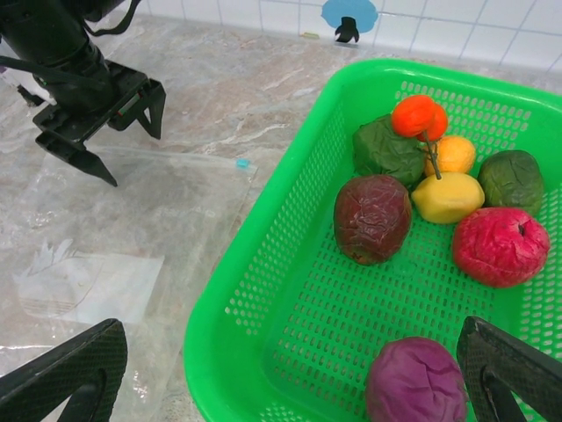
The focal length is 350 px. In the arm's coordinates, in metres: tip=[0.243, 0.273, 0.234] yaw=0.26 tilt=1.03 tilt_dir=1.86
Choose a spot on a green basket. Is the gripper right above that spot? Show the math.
Green basket: at (263, 255)
Going straight down, the gripper lands at: (305, 401)
Error right in the image ~ -0.030 m
Error up in the image ~ 0.101 m
Image right, in the arm's axes = (cos(yaw), sin(yaw)) = (cos(0.26), sin(0.26)) = (0.966, 0.257)
Image up, in the arm's axes = (-sin(yaw), cos(yaw)) = (-0.257, 0.966)
Move = error right * image right + error up * image up = -0.030 * (0.966, 0.257) + 0.101 * (-0.257, 0.966) = (-0.055, 0.090) m
Target = tip + move = (0.243, 0.273) + (-0.055, 0.090) = (0.188, 0.363) m
Length of the move = sqrt((-0.055)**2 + 0.090**2) = 0.105 m
Lined up (within 0.02 m)? 0.105 >= 0.02, so no
